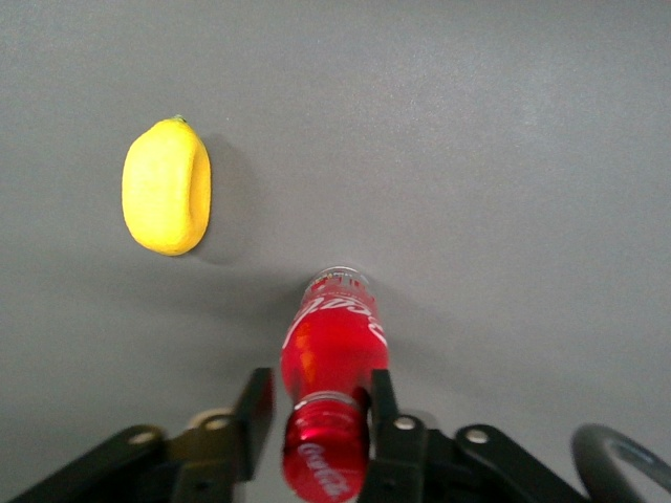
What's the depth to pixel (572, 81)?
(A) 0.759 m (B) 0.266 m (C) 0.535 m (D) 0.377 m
B
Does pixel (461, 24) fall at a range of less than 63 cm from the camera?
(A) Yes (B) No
A
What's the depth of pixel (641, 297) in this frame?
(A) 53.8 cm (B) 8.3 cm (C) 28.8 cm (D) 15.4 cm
C
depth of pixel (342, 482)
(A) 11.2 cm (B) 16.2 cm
A
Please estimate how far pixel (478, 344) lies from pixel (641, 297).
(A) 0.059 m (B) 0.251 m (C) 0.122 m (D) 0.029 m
C
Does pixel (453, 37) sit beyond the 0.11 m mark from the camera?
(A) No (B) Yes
B
